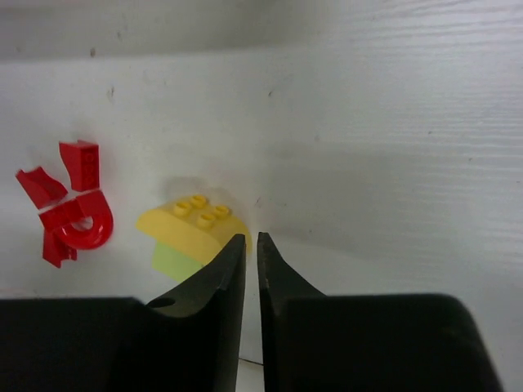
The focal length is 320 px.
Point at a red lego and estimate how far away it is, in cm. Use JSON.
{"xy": [80, 159], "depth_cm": 21.2}
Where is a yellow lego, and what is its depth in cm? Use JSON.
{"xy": [193, 226], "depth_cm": 17.2}
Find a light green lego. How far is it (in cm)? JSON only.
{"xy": [169, 261], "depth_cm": 18.2}
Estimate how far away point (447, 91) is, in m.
0.14
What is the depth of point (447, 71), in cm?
13.8
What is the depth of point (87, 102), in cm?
21.6
